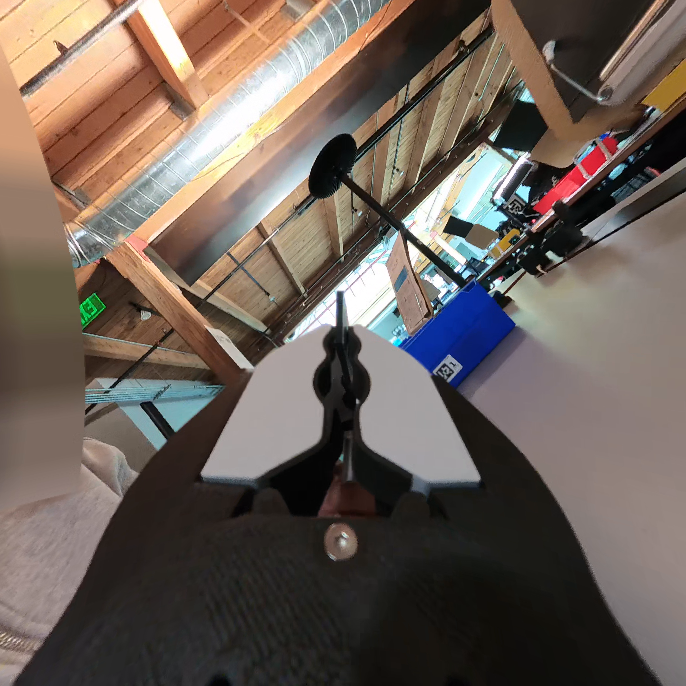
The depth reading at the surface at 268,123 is 240 cm.
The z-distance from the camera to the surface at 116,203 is 181 cm.
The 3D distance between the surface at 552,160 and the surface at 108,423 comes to 530 cm.
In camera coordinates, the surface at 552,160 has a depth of 171 cm.
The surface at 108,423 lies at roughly 382 cm from the camera.
